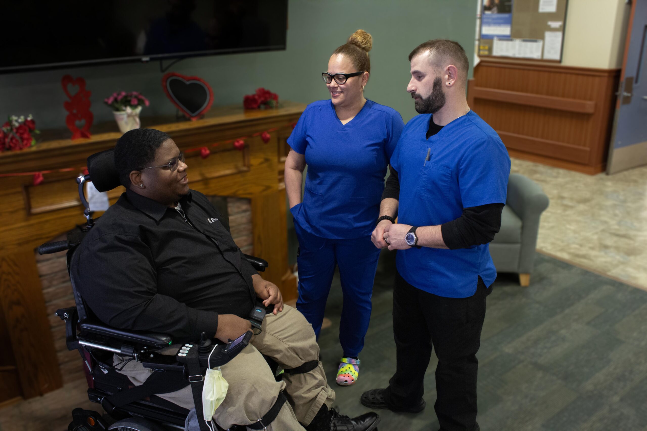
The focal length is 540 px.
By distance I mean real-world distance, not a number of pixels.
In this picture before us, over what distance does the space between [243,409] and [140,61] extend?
1.58 meters

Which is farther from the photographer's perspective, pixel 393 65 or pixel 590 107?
pixel 590 107

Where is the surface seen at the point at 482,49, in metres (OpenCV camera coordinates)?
(1.87, -1.95, 6.30)

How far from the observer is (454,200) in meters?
1.71

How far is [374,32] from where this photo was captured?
335cm

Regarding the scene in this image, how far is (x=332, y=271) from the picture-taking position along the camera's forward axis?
7.69ft

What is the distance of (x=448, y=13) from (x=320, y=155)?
6.80 feet

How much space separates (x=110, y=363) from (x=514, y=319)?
2139 mm

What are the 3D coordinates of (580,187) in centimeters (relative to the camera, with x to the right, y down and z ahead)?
(250, -28, 523)

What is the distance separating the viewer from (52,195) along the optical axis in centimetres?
223

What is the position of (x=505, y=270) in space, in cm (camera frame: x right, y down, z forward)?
(112, 34, 331)

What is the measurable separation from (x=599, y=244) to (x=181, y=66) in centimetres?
320

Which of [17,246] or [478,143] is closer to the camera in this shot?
[478,143]

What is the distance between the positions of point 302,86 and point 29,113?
4.77 feet

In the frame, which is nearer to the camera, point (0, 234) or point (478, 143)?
point (478, 143)

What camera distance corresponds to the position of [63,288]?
2375mm

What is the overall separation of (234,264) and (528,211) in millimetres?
2027

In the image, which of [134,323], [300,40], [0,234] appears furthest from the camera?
[300,40]

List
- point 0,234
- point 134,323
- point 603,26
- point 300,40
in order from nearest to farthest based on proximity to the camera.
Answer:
point 134,323 → point 0,234 → point 300,40 → point 603,26

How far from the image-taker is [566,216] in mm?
4551

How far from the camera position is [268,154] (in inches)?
110

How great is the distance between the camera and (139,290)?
5.20 feet

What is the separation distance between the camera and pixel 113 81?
2500mm
